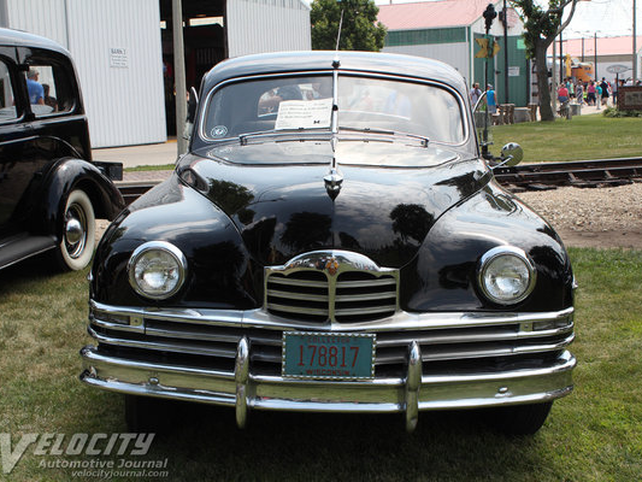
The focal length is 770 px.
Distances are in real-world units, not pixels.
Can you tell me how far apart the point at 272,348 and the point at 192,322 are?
327mm

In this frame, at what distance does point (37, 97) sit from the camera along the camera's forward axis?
6.52m

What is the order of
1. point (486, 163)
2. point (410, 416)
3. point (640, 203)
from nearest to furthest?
point (410, 416) < point (486, 163) < point (640, 203)

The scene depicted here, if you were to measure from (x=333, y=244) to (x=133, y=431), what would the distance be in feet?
4.43

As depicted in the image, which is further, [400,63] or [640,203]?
[640,203]

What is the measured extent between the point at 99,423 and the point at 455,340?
71.5 inches

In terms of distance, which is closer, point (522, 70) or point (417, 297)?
point (417, 297)

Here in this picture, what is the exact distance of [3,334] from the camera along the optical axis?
508 cm

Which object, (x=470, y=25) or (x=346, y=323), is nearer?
(x=346, y=323)

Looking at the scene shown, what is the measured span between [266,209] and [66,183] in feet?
12.2

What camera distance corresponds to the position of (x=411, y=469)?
3224 mm

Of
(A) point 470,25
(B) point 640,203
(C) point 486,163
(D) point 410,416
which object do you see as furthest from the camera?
(A) point 470,25

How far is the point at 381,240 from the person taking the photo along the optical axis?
3.05 meters

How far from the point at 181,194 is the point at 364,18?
5129 cm

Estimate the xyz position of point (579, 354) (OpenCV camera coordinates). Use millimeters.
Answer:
(1526, 671, 4510)

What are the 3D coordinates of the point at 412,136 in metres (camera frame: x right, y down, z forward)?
(0.52, -0.59, 4.33)

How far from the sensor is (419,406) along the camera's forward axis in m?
2.92

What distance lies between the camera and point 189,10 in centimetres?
2697

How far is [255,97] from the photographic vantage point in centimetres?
449

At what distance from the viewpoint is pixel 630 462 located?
10.7 ft

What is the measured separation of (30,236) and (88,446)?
3.14 metres

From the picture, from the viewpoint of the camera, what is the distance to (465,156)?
13.9 ft

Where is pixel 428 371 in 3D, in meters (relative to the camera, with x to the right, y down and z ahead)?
(0.42, 0.51, 2.98)
